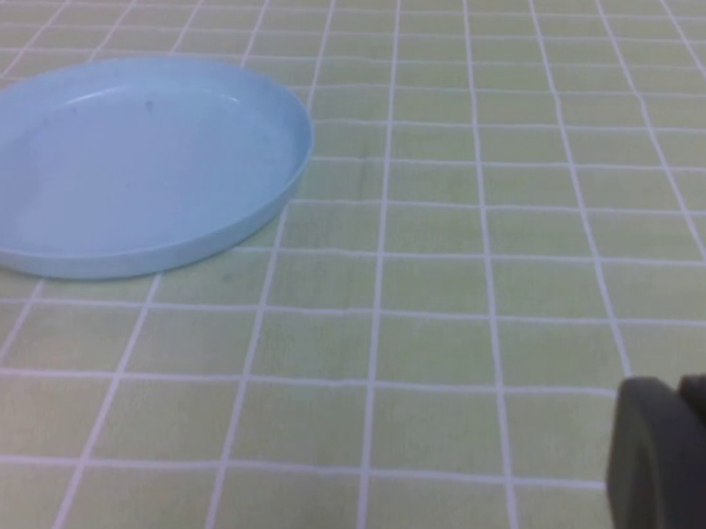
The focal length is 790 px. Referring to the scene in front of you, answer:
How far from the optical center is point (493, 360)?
302mm

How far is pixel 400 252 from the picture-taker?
35.1cm

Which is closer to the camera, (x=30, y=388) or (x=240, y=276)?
(x=30, y=388)

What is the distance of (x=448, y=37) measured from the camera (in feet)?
1.655

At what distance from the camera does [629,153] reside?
1.328ft

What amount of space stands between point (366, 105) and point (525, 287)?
163 mm

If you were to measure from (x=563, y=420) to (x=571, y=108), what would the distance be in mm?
218

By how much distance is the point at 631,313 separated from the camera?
31.9 cm

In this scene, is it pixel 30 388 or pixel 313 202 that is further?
pixel 313 202

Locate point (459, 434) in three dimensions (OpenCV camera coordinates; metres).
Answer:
(0.037, 0.060, 0.276)

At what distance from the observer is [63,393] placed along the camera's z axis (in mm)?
295

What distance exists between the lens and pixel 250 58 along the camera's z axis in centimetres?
48.7

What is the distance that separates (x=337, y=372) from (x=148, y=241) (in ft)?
0.379

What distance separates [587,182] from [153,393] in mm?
227

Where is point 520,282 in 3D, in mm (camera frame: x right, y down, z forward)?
(71, 7, 335)

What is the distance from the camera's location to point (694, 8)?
529 mm

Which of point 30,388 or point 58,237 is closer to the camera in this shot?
point 30,388
